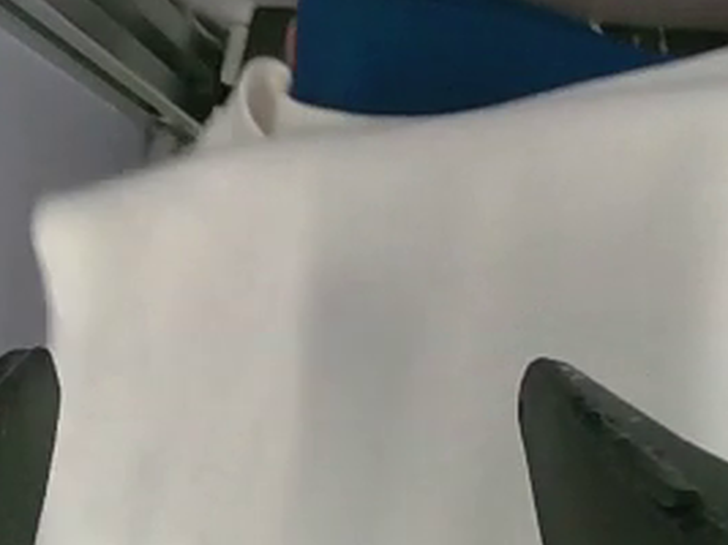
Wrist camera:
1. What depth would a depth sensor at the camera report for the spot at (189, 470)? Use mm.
It's roughly 243mm from the lens.
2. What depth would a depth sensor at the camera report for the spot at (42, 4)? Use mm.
It's roughly 285mm from the lens.
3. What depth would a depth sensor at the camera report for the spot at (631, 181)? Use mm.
It's roughly 204mm from the lens.
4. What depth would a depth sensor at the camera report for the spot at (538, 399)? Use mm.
It's roughly 148mm from the lens.
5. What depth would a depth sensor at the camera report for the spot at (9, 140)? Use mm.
It's roughly 303mm from the lens.
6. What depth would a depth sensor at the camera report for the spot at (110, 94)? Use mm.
It's roughly 343mm from the lens.
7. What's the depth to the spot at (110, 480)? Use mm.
Depth: 253mm.
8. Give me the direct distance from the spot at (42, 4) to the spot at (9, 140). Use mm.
42mm or so.
